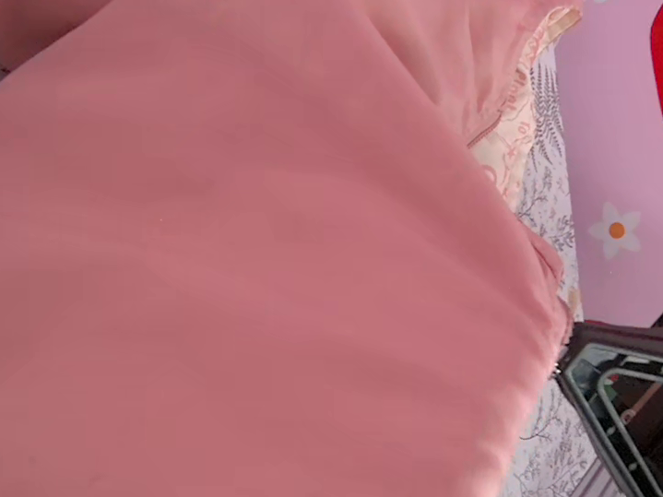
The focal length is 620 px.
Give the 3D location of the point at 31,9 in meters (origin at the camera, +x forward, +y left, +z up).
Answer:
(0.227, 0.104, 0.077)

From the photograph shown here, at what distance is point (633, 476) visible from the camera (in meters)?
0.200

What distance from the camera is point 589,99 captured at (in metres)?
0.710

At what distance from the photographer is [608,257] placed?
72.5 centimetres

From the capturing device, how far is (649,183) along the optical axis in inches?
26.83

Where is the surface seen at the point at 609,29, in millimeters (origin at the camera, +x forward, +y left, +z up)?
(686, -309, 224)

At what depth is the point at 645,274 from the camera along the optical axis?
701 millimetres

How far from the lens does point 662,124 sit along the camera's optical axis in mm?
665

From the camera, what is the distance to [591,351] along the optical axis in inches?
7.65

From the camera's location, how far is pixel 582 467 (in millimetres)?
662

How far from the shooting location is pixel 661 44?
0.654 meters
